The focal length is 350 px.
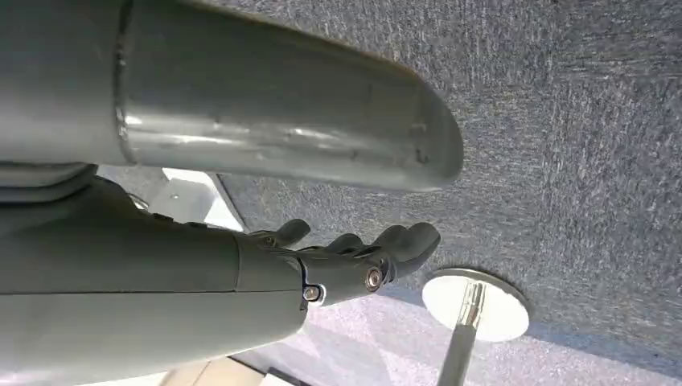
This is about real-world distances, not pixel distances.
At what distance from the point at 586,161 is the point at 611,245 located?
0.733ft

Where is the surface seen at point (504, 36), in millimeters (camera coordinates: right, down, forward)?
(259, -253, 548)

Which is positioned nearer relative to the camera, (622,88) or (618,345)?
(622,88)

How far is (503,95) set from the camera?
1.998ft

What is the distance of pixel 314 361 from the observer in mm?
2118

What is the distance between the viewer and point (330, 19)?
654mm

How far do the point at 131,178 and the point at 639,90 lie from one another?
1745 millimetres

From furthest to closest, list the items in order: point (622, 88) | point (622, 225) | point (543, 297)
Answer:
point (543, 297)
point (622, 225)
point (622, 88)

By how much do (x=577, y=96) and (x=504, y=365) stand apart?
3.273 feet

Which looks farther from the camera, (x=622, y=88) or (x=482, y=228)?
(x=482, y=228)

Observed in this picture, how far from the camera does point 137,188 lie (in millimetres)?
1610

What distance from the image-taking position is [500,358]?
3.847 feet

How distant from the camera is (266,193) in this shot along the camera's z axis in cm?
113.5

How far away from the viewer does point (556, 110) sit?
1.932ft

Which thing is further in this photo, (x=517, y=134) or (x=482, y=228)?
(x=482, y=228)

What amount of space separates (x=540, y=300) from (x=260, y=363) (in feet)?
8.000

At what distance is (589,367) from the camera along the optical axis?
1.008 m

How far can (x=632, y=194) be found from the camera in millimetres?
627

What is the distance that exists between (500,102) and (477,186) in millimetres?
208

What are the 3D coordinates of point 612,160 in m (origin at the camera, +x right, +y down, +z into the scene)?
(0.475, -0.062, 0.604)

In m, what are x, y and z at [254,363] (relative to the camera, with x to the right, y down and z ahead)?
(-0.717, 1.383, 2.853)

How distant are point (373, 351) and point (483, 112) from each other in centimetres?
133.5

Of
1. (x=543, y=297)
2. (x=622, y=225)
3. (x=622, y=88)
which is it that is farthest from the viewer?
(x=543, y=297)
